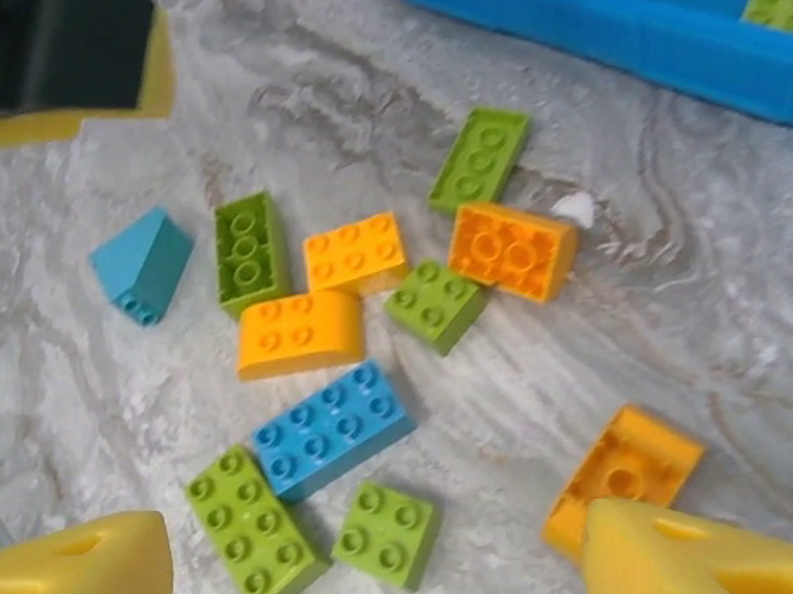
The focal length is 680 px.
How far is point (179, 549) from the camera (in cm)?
29.9
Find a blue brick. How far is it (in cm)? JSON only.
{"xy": [355, 418], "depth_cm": 28.1}
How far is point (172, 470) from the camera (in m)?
0.320
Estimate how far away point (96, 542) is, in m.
0.079
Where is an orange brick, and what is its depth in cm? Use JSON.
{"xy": [513, 250], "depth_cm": 29.5}
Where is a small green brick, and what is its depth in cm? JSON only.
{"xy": [274, 565], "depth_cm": 26.3}
